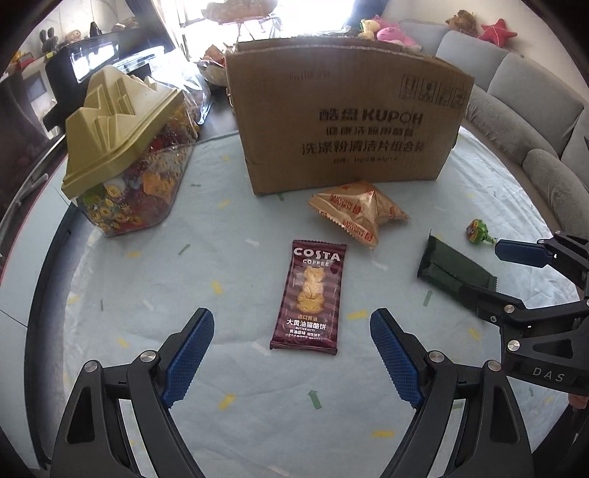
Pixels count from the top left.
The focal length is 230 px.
Moving rightward in the image from the gold lid, is the gripper heading toward or away from the maroon Costa biscuit packet at 309,307?
Toward

Counting objects from the left edge of the photo, would the maroon Costa biscuit packet at 309,307 be counted before the gold lid?
No

